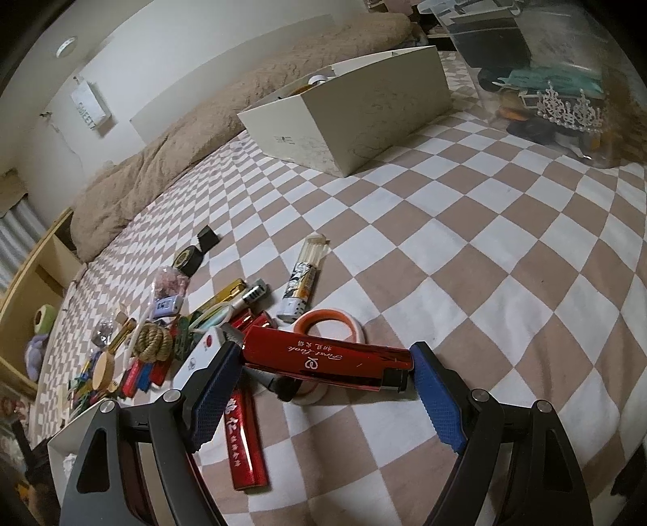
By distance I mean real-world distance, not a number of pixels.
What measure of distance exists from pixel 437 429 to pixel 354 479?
0.161 feet

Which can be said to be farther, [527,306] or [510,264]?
[510,264]

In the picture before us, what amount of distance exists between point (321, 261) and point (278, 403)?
0.11 metres

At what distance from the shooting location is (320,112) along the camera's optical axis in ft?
0.74

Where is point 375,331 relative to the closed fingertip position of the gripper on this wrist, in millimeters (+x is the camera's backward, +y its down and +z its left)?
(-12, -6, -28)

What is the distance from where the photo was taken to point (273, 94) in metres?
0.43

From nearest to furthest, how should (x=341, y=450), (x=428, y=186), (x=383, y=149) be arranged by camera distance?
(x=341, y=450) < (x=428, y=186) < (x=383, y=149)

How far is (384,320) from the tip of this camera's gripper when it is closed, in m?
0.04

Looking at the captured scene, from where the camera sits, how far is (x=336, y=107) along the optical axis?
22.8 cm

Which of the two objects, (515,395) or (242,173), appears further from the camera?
(242,173)

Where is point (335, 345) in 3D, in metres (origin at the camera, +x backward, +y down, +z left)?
(-0.111, 0.030, -0.004)

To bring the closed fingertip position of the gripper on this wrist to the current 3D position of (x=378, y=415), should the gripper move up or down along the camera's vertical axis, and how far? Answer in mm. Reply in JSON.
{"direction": "down", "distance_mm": 30}

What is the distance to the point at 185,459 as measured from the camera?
0.147 ft

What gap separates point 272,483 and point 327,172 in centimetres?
32.6

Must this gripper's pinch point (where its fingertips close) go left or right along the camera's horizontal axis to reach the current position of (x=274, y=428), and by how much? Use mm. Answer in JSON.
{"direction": "left", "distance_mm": 31}

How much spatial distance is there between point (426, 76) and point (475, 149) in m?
0.16

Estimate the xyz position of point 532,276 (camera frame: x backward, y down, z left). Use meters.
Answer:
(-0.109, -0.001, -0.121)

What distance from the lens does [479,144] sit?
0.707ft

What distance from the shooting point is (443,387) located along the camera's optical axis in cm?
7.7

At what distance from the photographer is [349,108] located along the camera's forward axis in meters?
0.23

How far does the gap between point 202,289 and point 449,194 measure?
264 mm

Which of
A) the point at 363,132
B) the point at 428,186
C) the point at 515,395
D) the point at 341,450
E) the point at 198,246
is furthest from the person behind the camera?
the point at 198,246

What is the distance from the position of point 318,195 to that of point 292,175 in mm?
103

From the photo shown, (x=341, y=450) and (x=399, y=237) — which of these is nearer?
(x=341, y=450)

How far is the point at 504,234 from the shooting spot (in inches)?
5.43

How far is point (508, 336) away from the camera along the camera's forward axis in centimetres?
9.9

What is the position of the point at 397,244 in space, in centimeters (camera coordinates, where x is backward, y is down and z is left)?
(-17.7, -2.5, -5.3)
